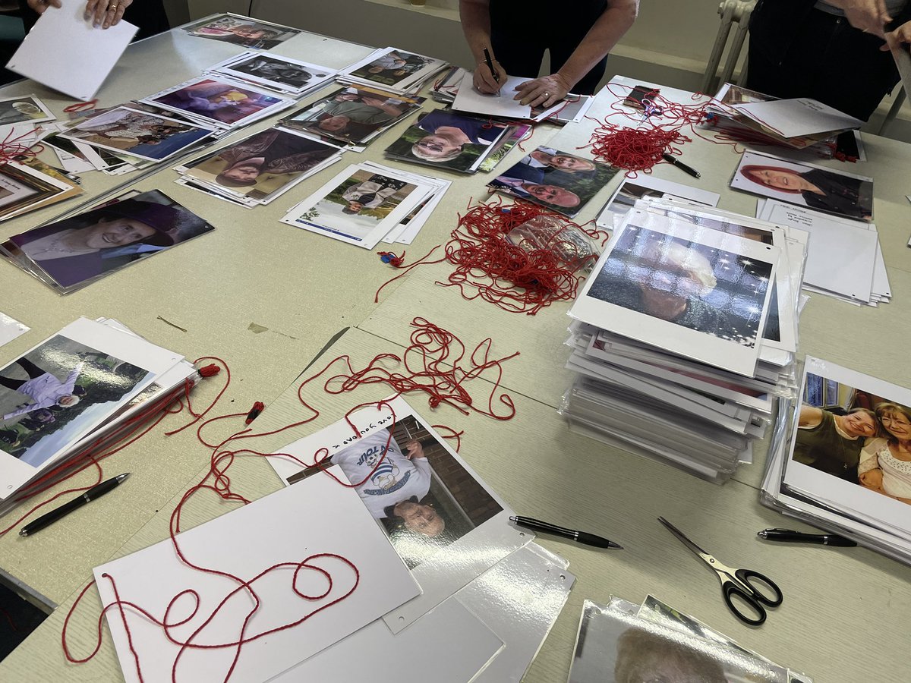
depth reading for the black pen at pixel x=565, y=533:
79.1 centimeters
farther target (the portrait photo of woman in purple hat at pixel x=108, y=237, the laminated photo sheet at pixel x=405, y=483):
the portrait photo of woman in purple hat
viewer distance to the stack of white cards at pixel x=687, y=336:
80.4 centimeters
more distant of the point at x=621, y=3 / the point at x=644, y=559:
the point at x=621, y=3
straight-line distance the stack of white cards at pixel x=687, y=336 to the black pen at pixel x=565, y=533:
26.3 centimeters
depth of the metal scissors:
76.3 centimeters
